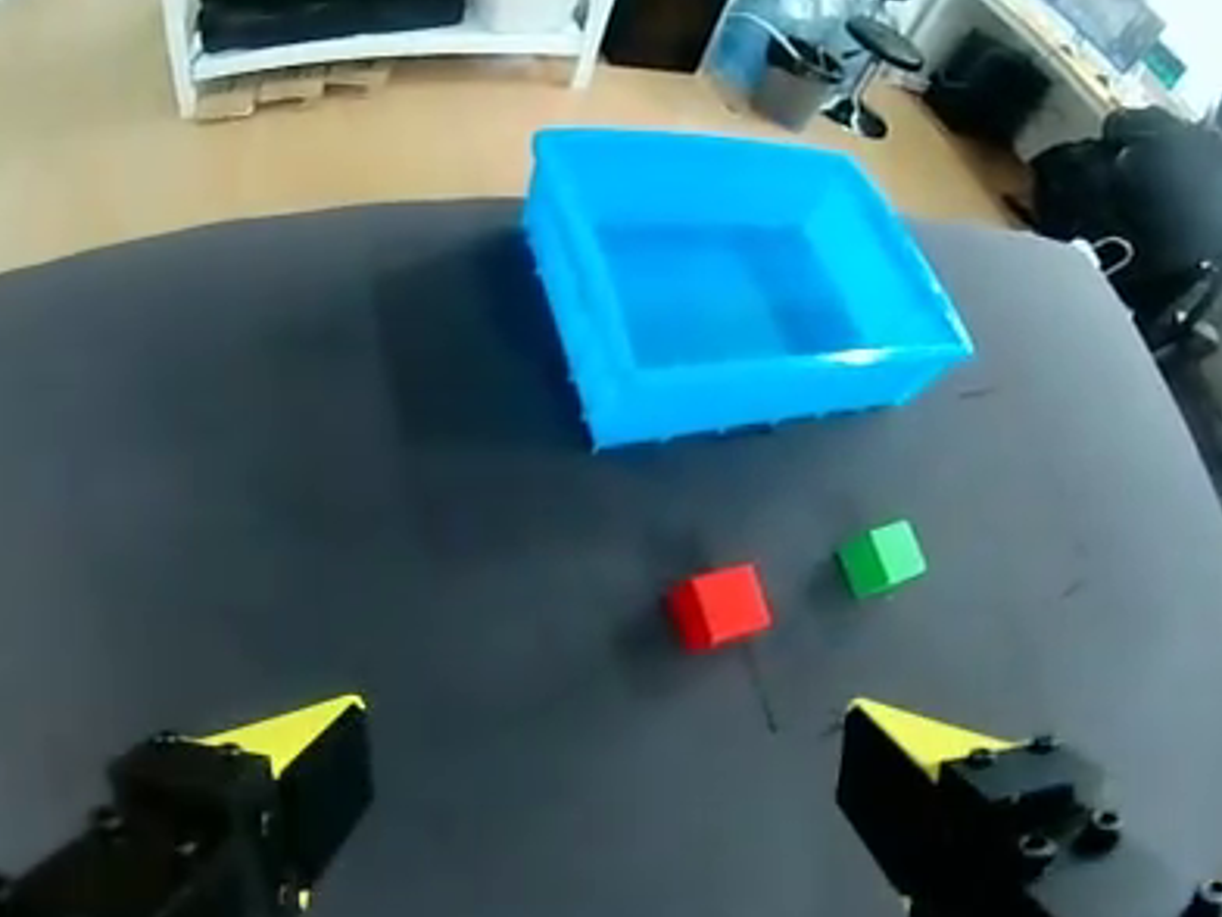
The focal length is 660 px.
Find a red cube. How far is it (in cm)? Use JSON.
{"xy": [715, 609], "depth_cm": 27.1}
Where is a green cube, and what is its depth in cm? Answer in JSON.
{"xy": [883, 553], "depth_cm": 30.6}
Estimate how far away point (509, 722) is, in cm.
25.4
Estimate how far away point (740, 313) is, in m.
0.388
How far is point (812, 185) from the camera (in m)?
0.405
